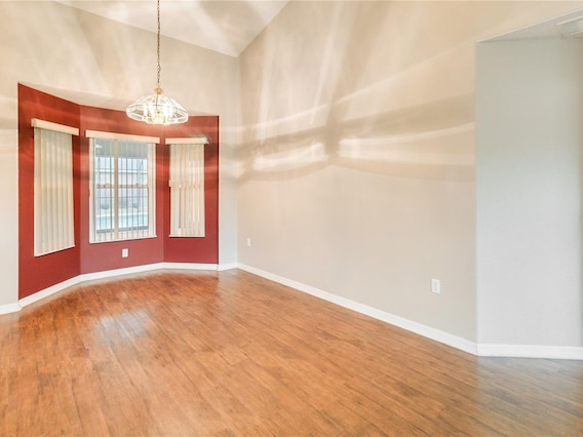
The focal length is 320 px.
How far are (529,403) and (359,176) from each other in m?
2.43

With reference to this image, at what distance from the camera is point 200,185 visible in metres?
5.70

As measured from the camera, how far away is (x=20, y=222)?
383cm

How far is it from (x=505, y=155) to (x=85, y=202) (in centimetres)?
550

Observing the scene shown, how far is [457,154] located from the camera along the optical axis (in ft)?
9.30

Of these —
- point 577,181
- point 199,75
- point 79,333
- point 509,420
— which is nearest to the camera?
point 509,420

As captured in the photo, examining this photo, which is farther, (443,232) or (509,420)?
(443,232)

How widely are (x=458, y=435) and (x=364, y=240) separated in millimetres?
2083

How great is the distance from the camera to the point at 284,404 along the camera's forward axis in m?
2.08

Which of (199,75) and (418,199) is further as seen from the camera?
(199,75)

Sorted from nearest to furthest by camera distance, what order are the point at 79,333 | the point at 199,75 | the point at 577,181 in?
the point at 577,181 < the point at 79,333 < the point at 199,75

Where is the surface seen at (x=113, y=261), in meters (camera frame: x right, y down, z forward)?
(-2.96, 0.71, 5.24)

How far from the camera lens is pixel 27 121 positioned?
3.91 m

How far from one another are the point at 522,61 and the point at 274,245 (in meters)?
3.69

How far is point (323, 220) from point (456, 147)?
1818mm

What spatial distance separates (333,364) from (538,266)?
1.91 m

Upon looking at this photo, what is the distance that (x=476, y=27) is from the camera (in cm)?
268

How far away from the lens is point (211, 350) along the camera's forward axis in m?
2.81

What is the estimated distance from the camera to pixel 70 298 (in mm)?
4164

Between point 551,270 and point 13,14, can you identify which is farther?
point 13,14

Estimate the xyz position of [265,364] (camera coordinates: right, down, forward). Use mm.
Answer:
(-215, 1189, 2583)

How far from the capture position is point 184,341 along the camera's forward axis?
298 cm

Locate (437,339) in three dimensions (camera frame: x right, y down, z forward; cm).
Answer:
(137, 113, 301)
